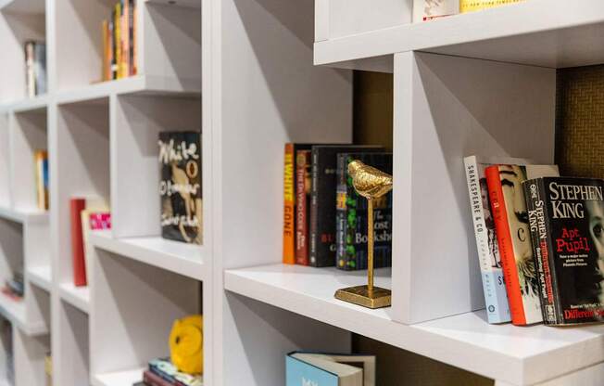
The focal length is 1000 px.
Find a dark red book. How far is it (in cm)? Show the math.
Pixel: (302, 205)
Endpoints: (301, 264), (303, 150)
Apparent span = sqrt((303 - 301)**2 + (264 - 150)**2) = 114 px
Physical span ~ 18.6 cm
Depth = focal length * physical span / apparent span = 1000 * 18.6 / 114 = 163.2 cm
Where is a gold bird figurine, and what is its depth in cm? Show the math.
Pixel: (369, 180)
Endpoints: (348, 167), (388, 191)
Apparent span = sqrt((388 - 348)**2 + (191 - 167)**2) = 47 px
Physical span ~ 6.4 cm
Depth = focal length * physical span / apparent span = 1000 * 6.4 / 47 = 136.2 cm
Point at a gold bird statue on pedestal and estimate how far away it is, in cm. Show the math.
Pixel: (369, 191)
Endpoints: (367, 306), (369, 167)
Apparent span = sqrt((369 - 367)**2 + (306 - 167)**2) = 139 px
Physical span ~ 19.1 cm
Depth = focal length * physical span / apparent span = 1000 * 19.1 / 139 = 137.4 cm
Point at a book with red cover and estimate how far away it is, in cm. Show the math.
Pixel: (516, 236)
Endpoints: (510, 165), (523, 325)
Apparent span = sqrt((523 - 510)**2 + (325 - 165)**2) = 161 px
Physical span ~ 20.3 cm
Depth = focal length * physical span / apparent span = 1000 * 20.3 / 161 = 126.1 cm
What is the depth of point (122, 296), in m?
2.080
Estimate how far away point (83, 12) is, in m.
2.274
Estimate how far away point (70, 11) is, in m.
2.253
